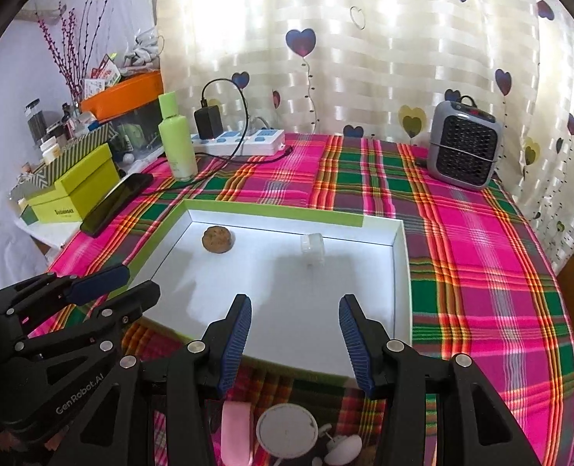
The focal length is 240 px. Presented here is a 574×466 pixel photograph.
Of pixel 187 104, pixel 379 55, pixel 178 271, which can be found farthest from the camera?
pixel 187 104

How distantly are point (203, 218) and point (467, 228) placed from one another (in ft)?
1.077

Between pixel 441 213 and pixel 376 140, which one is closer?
pixel 441 213

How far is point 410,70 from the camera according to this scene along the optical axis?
1.174 ft

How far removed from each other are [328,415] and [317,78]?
531 mm

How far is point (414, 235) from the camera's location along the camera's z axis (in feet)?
0.778

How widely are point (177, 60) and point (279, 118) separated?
0.311m

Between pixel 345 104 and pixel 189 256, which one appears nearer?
pixel 189 256

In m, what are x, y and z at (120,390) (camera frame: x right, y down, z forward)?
(-0.054, 0.049, 0.050)

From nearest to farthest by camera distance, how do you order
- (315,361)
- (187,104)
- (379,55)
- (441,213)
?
(315,361) → (441,213) → (379,55) → (187,104)

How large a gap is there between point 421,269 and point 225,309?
0.185 meters

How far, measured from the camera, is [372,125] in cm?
46.0

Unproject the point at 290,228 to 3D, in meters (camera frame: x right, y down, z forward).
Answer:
(0.003, -0.005, 0.246)

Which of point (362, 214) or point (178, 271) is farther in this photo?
point (362, 214)

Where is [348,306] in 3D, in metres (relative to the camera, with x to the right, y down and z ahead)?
(0.028, 0.033, 0.102)

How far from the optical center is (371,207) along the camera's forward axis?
0.274m

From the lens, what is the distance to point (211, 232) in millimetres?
229

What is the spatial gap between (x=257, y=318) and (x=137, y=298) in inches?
3.80

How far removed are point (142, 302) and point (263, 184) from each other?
23.6cm

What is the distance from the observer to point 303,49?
37.0 cm

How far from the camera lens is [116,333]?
0.303ft

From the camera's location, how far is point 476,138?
24.4 cm

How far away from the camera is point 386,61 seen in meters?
0.366
